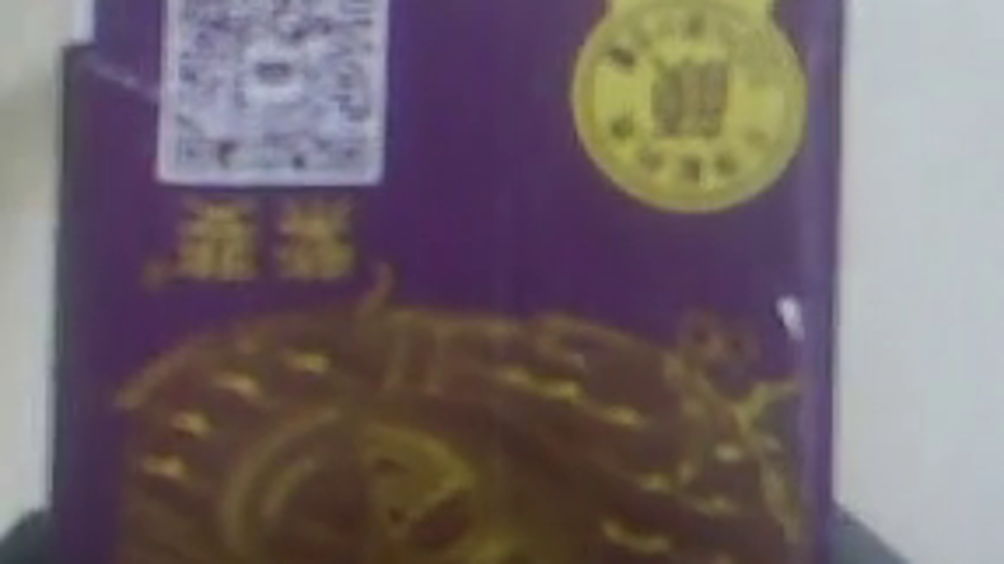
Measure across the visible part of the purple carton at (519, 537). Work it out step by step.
Actual span ≈ 4.5 cm
Edges: (59, 524), (821, 546)
Apparent span = √((821 - 59)² + (546 - 524)²) = 762 px
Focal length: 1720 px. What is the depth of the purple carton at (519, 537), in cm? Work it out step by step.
Distance from the camera = focal length × actual span / apparent span = 1720 × 4.5 / 762 = 10.2 cm
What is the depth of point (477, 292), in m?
0.101
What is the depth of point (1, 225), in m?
0.290
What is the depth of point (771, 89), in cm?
10.2
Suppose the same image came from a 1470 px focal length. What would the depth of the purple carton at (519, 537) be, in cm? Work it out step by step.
Distance from the camera = focal length × actual span / apparent span = 1470 × 4.5 / 762 = 8.7 cm
